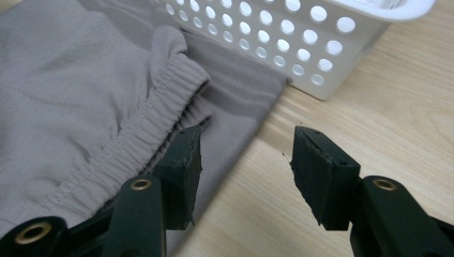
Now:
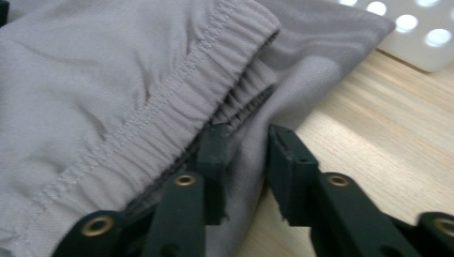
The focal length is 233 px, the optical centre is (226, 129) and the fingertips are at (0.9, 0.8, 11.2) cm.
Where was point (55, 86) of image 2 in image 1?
[49, 123]
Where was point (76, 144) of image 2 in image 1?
[68, 165]
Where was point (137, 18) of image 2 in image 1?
[112, 69]
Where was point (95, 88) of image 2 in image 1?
[81, 124]
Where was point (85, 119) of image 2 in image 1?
[74, 148]
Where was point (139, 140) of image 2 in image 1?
[113, 161]
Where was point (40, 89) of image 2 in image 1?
[37, 126]
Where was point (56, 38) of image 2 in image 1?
[49, 86]
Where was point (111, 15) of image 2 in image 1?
[92, 68]
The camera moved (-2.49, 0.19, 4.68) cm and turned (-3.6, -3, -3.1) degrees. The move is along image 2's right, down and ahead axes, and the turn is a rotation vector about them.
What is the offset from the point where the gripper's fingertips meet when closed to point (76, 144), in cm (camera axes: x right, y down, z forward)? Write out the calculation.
In image 1: (68, 165)
Lens distortion: small
With the camera's turn undone = (68, 165) rotated by (3.6, 3, 3.1) degrees = (85, 141)
Parallax in x = 85 - 76 = 9 px, too small to triangulate
Estimated depth ≈ 9.6 cm
Right of the camera = (x - centre x) * depth / focal length = (76 - 226) * 9.6 / 233 = -6.2 cm
Down from the camera = (y - centre y) * depth / focal length = (144 - 129) * 9.6 / 233 = 0.6 cm
Offset = (right, down, depth) - fingertips = (-6.2, 0.6, 9.6) - (0.9, 0.8, 11.2) = (-7.1, -0.2, -1.6) cm
Between the fingers? no
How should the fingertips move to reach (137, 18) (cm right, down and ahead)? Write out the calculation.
In image 1: (112, 69)
Lens distortion: small
With the camera's turn undone = (112, 69) rotated by (3.6, 3, 3.1) degrees = (129, 49)
Parallax in y = 49 - 18 = 31 px
Pixels from centre = 49 - 129 = -80 px
Depth = (focal length * move down - pixels from centre * move ahead) / parallax = (233 * 0.19 - (-80) * 4.68) / 31 = (44.27 - (-374.4)) / 31 = 418.67 / 31 = 13.5 cm
Right of the camera = (x - centre x) * depth / focal length = (137 - 226) * 13.5 / 233 = -5.2 cm
Down from the camera = (y - centre y) * depth / focal length = (18 - 129) * 13.5 / 233 = -6.4 cm
Offset = (right, down, depth) - fingertips = (-5.2, -6.4, 13.5) - (0.9, 0.8, 11.2) = (-6.1, -7.2, 2.3) cm
Between the fingers? no
